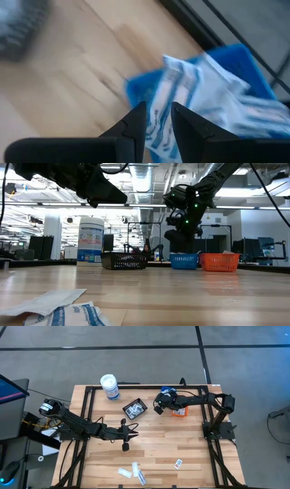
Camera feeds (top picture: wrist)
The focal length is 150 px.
Between the blue-printed packet near x=163, y=112 and point x=15, y=56, the distance is 160 millimetres.
In the real scene, point x=204, y=149 and point x=147, y=24 are separated by 184 millimetres, point to point.
In camera coordinates, point x=147, y=24 has a depth of 206 millimetres.
Measured from the camera, point x=15, y=56 is 149 millimetres away.
Seen from the camera, the blue-printed packet near x=163, y=112 lies at a depth of 128 millimetres.
Point x=107, y=39 and point x=47, y=33 sit about 66 millimetres from each other.
Point x=6, y=99 sits 138 millimetres from the camera.
